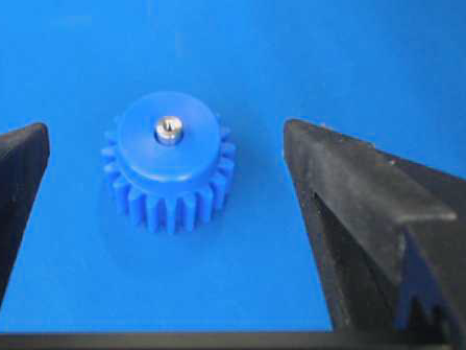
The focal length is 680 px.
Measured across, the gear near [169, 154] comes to 6.6 cm.
